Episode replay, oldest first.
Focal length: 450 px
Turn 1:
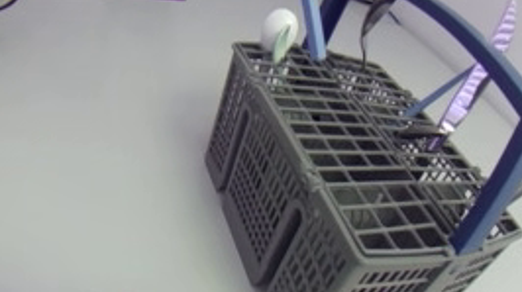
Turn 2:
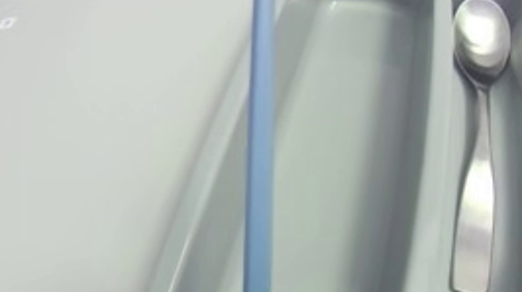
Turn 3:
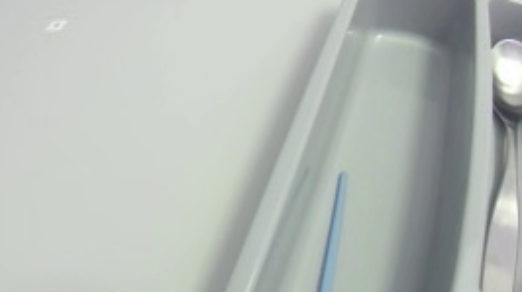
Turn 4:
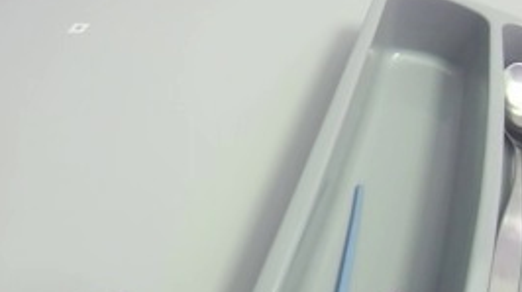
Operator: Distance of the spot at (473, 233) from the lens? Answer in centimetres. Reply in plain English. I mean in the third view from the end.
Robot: About 18.9 cm from the camera.
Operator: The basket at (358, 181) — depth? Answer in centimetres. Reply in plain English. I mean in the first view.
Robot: The camera is 25.9 cm from the basket at (358, 181).
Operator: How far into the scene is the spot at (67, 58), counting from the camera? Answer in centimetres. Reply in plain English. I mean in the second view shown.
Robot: Depth: 29.6 cm.
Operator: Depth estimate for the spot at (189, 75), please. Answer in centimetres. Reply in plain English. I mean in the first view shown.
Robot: The camera is 53.6 cm from the spot at (189, 75).
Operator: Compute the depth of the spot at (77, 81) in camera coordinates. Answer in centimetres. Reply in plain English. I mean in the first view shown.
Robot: Looks like 46.2 cm.
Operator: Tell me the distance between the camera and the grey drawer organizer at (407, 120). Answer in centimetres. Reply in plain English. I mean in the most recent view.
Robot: Approximately 28.9 cm.
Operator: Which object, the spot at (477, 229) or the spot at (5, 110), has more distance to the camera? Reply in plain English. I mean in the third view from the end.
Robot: The more distant is the spot at (5, 110).
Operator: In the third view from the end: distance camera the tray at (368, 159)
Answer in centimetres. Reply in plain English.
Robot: It's roughly 21.9 cm from the lens.
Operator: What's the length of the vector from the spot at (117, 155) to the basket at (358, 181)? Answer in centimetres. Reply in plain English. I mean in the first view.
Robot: Looks like 22.5 cm.
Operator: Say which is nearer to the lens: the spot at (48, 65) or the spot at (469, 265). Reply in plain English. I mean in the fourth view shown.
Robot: The nearer one is the spot at (469, 265).
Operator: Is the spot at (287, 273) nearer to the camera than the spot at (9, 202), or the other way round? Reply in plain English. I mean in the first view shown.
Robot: That would be the spot at (287, 273).
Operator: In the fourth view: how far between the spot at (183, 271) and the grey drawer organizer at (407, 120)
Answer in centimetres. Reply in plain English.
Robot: They're about 17.4 cm apart.
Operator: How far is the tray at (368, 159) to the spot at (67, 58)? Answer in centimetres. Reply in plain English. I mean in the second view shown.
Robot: approx 21.8 cm
